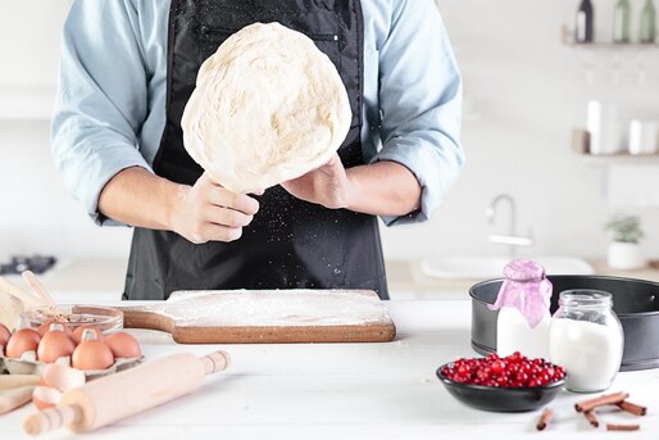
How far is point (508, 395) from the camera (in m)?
1.301
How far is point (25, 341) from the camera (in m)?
1.463
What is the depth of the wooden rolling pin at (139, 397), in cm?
128.9
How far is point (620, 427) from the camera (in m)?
1.259
